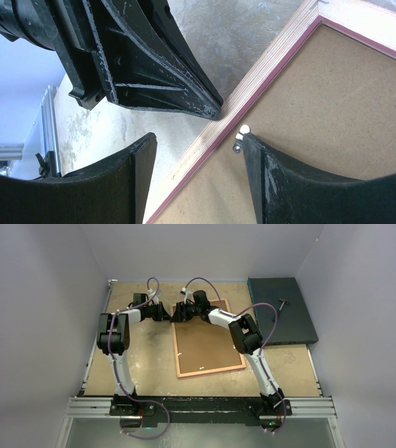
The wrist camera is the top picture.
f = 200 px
left or right of the gripper, the small metal clip at 240,138? Right
